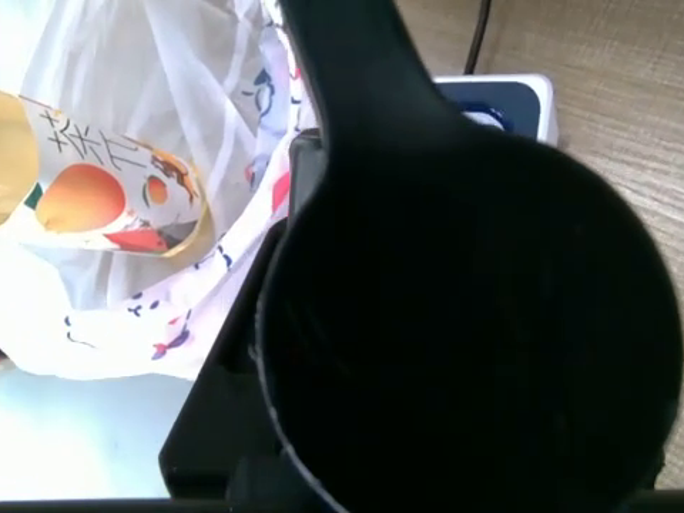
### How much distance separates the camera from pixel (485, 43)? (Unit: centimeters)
The camera is 24.6 cm from pixel (485, 43).

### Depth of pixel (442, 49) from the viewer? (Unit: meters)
About 0.255 m from the camera.

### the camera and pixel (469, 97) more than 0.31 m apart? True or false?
False

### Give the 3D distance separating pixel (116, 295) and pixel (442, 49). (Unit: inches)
Straight line: 10.6 in.

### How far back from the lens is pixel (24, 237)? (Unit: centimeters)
Its depth is about 22.7 cm.

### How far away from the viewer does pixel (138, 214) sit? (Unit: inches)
About 10.2 in.

